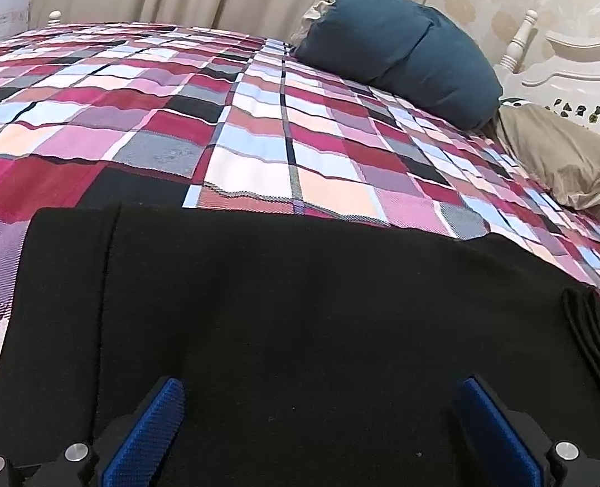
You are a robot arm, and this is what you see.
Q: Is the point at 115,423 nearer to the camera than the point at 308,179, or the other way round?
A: point at 115,423
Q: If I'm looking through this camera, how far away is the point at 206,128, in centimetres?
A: 28.6
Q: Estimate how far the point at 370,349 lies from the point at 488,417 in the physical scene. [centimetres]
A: 5.9
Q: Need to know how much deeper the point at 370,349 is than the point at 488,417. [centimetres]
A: 5.2
